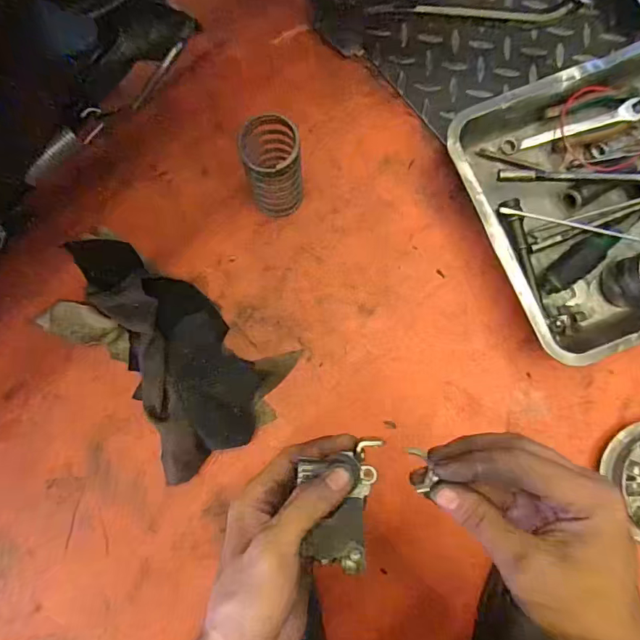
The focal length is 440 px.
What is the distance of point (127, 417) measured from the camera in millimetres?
470

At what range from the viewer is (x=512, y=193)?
48.8 centimetres

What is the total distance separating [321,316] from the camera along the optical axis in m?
0.489

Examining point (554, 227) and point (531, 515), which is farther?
point (554, 227)

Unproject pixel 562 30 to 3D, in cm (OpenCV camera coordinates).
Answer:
(29.4, -35.1, 53.7)

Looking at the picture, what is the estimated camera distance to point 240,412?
18.53 inches

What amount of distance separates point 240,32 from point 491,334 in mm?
454

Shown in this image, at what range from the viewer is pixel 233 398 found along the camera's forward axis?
471 millimetres

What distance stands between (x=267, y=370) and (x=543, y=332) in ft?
0.934

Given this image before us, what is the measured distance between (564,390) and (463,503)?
12.29 inches

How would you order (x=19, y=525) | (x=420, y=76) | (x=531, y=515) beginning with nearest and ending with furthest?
(x=531, y=515), (x=19, y=525), (x=420, y=76)

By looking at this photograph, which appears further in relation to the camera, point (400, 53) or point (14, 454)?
point (400, 53)

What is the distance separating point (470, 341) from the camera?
1.574 feet

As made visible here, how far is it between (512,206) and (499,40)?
0.217 m

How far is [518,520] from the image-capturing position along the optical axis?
0.824ft

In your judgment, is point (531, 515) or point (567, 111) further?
point (567, 111)

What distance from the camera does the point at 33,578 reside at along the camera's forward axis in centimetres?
45.6

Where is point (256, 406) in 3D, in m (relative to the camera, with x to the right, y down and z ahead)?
(-0.069, 0.095, 0.474)

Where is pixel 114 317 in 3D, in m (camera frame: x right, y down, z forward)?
(-0.223, -0.003, 0.474)

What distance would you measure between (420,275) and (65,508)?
0.461 m

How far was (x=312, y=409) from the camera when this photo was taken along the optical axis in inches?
18.73

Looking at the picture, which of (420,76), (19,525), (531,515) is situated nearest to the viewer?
(531,515)

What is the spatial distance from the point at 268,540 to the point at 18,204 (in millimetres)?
459
